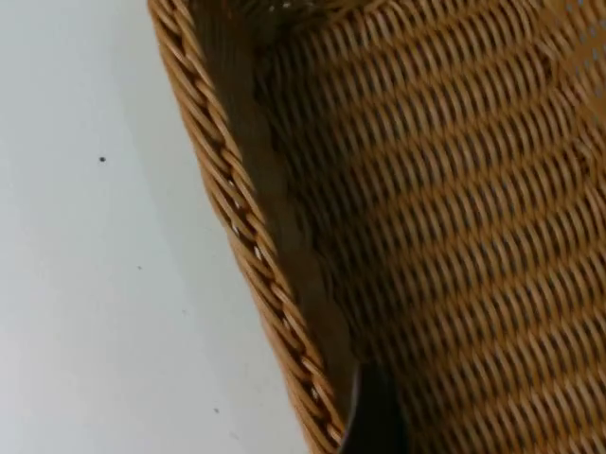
Input: What's the camera depth reading for the point at [486, 375]?
Output: 0.258 m
Input: If I drew a straight line from the point at [486, 375] to the point at [66, 317], how long would it be?
Output: 0.187 m
Input: How far from the camera would you say the point at [66, 317] is?
Output: 0.258 m
Input: Please tell me the depth of the point at [95, 28] as seen from the camera.
Output: 0.268 m
Input: Depth estimate for the point at [357, 292], please.
Output: 0.258 m
Input: Is the point at [167, 361] out past 0.2 m from the camera? Yes or no?
Output: yes
